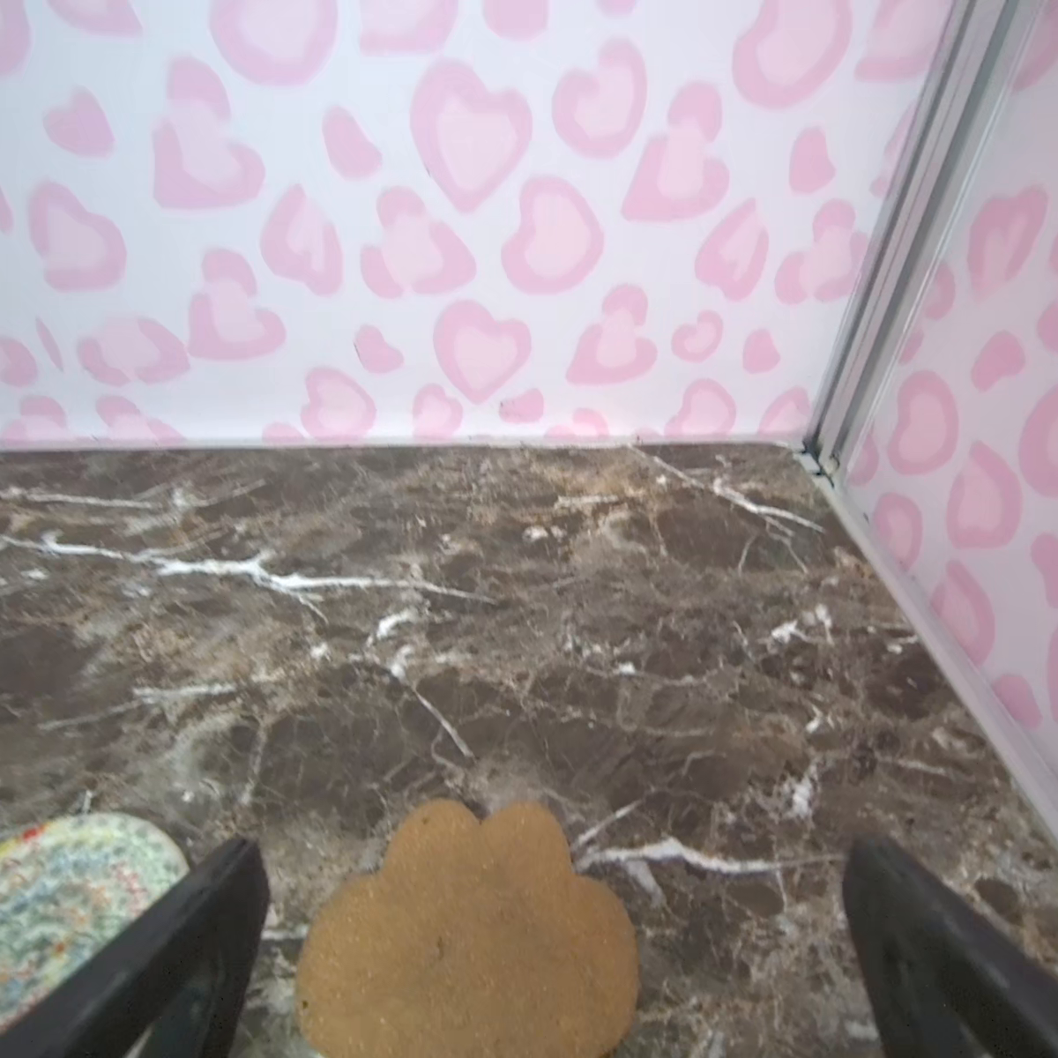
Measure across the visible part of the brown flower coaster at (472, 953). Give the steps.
True size ≈ 11.6 cm
Edges: (310, 929), (632, 929)
Size in pixels = 632 - 310 = 322 px
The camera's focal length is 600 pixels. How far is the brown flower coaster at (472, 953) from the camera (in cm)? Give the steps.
Depth = focal length · true size / size in pixels = 600 · 11.6 / 322 = 21.6 cm
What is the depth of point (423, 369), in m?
0.460
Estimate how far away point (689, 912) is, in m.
0.229
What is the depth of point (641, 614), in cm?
33.7
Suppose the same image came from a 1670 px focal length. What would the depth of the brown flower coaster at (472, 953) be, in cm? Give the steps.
Depth = focal length · true size / size in pixels = 1670 · 11.6 / 322 = 60.2 cm
